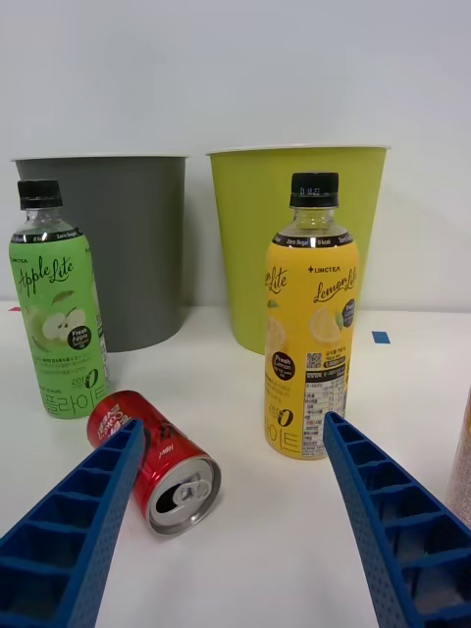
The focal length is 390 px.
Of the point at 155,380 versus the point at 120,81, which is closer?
the point at 155,380

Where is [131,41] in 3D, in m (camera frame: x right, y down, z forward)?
(-0.134, -0.358, 0.499)

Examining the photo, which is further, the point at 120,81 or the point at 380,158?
the point at 120,81

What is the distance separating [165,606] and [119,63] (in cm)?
59.2

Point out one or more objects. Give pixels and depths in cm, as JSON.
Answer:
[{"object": "gray bin", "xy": [122, 246], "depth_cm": 43.0}, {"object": "red can", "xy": [158, 461], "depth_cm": 22.5}, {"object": "green bottle", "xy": [58, 314], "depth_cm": 30.5}, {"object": "yellow bottle", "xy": [309, 324], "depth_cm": 25.2}]

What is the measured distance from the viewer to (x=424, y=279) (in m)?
0.58

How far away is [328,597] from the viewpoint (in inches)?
7.90

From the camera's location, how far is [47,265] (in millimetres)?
286

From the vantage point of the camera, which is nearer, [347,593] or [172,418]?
[347,593]

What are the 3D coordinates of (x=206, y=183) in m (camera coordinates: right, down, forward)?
(-0.040, -0.191, 0.561)

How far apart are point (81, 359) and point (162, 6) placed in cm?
45.6

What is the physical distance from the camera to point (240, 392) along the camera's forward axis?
39.1cm

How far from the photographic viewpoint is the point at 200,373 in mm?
428

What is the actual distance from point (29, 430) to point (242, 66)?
1.619 ft

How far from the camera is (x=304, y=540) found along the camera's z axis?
0.761 ft

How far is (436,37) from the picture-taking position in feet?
1.51

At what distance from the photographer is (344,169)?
374mm

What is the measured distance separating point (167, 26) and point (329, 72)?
21.6cm
